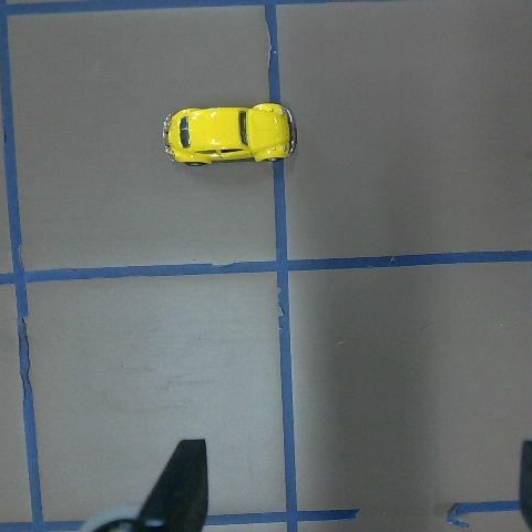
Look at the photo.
object length the yellow beetle car located at column 217, row 133	4.5 inches.
